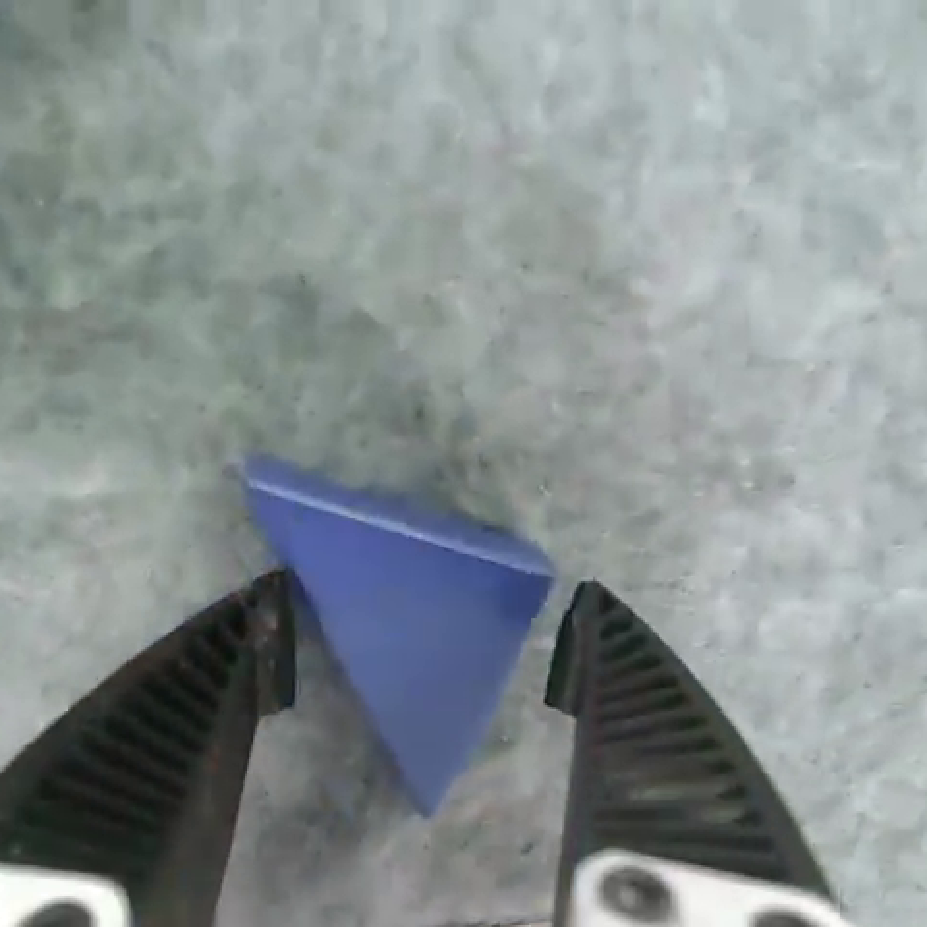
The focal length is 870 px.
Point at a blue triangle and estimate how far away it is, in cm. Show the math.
Pixel: (404, 580)
Opposite edges: (328, 642), (513, 535)
Size in the image = √((513 − 328)² + (642 − 535)²) = 214 px
Actual size ≈ 3.2 cm
Depth = focal length × actual size ÷ size in the image = 870 × 3.2 ÷ 214 = 13.0 cm
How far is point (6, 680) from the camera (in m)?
0.12
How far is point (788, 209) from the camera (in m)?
0.12
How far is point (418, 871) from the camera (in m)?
0.15
